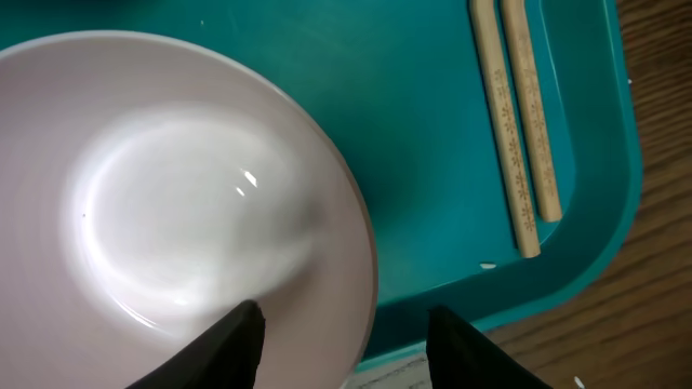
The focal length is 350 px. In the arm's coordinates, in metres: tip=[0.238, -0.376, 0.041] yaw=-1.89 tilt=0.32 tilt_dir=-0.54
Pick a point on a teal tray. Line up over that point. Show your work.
Teal tray: at (434, 162)
Going straight down, the gripper lands at: (341, 305)
Gap right in the image ~ 0.037 m
Gap up in the image ~ 0.041 m
Image right, in the arm's axes = (cos(yaw), sin(yaw)) = (cos(-1.89), sin(-1.89)) = (-0.314, -0.949)
Image up, in the arm's axes = (-sin(yaw), cos(yaw)) = (0.949, -0.314)
Move = gap right * image right + gap up * image up = 0.037 * (-0.314, -0.949) + 0.041 * (0.949, -0.314) = (0.027, -0.048) m
New position = tip + move = (0.238, -0.376) + (0.027, -0.048) = (0.265, -0.424) m
Length of the move = sqrt(0.027**2 + (-0.048)**2) = 0.055 m
Lined up before moving (within 0.02 m)? 0.055 >= 0.02, so no
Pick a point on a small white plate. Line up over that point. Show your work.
Small white plate: at (185, 216)
Going straight down, the gripper lands at: (341, 305)
Gap right in the image ~ -0.056 m
Gap up in the image ~ 0.020 m
Image right, in the arm's axes = (cos(yaw), sin(yaw)) = (cos(-1.89), sin(-1.89)) = (-0.314, -0.949)
Image up, in the arm's axes = (-sin(yaw), cos(yaw)) = (0.949, -0.314)
Move = gap right * image right + gap up * image up = -0.056 * (-0.314, -0.949) + 0.020 * (0.949, -0.314) = (0.037, 0.047) m
New position = tip + move = (0.238, -0.376) + (0.037, 0.047) = (0.275, -0.329) m
Length of the move = sqrt(0.037**2 + 0.047**2) = 0.060 m
Lined up before moving (within 0.02 m)? 0.060 >= 0.02, so no
